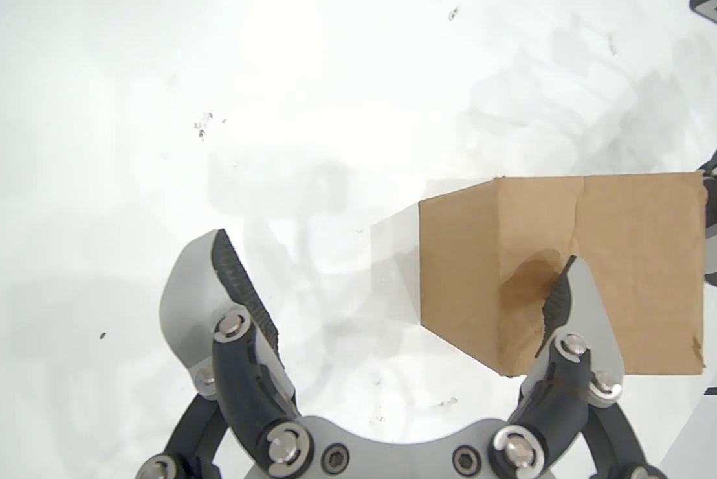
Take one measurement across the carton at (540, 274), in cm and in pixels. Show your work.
Actual span ~ 14.2 cm
Edge pixels: (408, 275), (702, 273)
Span in the image = sqrt((702 - 408)**2 + (275 - 273)**2) = 294 px
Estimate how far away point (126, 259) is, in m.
0.146
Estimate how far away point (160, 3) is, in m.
0.148
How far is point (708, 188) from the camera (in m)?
0.158
